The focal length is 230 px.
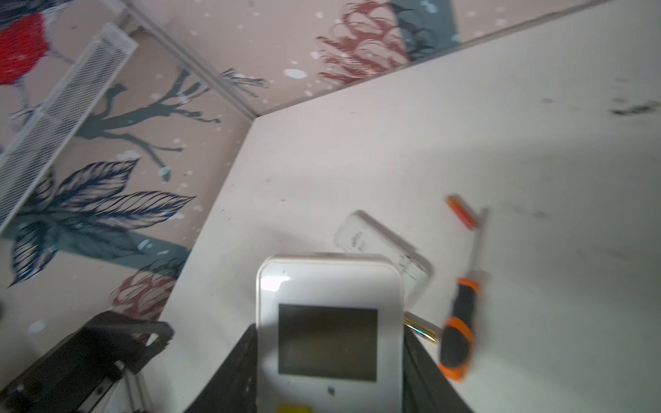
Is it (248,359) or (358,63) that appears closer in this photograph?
(248,359)

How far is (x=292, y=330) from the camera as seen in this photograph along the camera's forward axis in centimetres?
8.3

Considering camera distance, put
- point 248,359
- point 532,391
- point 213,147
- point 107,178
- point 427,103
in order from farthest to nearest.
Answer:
point 213,147 → point 107,178 → point 427,103 → point 532,391 → point 248,359

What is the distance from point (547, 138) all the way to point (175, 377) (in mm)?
687

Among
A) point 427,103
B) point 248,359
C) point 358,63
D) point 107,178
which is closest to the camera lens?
point 248,359

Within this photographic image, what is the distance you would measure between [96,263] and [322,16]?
28.92 inches

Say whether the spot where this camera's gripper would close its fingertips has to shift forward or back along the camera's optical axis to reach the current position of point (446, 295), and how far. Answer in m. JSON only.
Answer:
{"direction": "forward", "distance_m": 0.141}

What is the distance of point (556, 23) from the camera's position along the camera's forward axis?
0.279 meters

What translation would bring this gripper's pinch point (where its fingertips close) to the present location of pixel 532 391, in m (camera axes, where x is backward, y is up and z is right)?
(-0.081, -0.084, 0.155)

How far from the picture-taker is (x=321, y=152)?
0.463m

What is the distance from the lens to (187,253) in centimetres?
70.2

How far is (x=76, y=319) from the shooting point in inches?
21.45

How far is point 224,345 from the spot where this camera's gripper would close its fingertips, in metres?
0.407

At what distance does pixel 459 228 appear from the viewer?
0.828 feet

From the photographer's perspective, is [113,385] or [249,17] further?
[249,17]

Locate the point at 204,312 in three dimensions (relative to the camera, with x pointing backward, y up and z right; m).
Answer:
(-0.487, -0.216, -0.263)

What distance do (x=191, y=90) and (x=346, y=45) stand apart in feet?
1.598

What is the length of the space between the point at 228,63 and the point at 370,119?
18.81 inches

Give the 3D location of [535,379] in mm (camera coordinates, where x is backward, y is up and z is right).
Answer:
(-177, -127, 157)

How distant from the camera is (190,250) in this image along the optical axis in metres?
0.710

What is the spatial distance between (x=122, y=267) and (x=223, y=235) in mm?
287

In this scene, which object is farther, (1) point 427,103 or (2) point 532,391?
(1) point 427,103

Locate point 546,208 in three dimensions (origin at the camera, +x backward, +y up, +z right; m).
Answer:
(-0.214, -0.005, 0.200)

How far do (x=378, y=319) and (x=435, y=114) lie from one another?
0.326m

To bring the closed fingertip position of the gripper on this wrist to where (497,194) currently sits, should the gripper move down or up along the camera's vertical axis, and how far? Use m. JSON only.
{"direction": "up", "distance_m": 0.059}

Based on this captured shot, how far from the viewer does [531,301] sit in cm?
19.6

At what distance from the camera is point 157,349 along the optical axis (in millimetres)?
225
